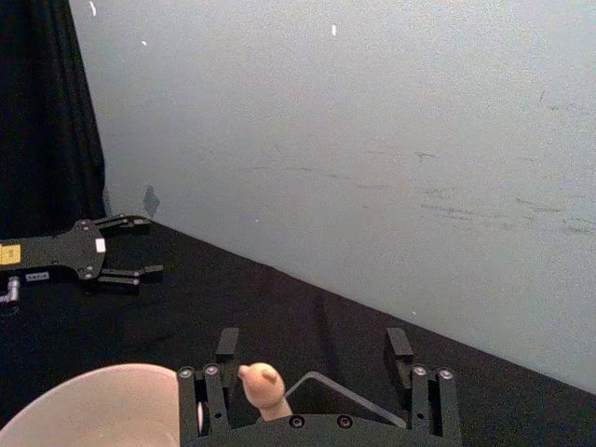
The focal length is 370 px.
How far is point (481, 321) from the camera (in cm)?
43.3
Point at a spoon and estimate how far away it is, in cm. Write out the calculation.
Location: (262, 388)
Edges: (246, 396), (284, 383)
Size in the image = √((284 - 246)² + (396 - 383)²) = 40 px
Actual size ≈ 1.9 cm
Distance from the camera = focal length × actual size / size in the image = 370 × 1.9 / 40 = 17.6 cm
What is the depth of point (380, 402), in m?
0.359
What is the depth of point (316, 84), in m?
0.486
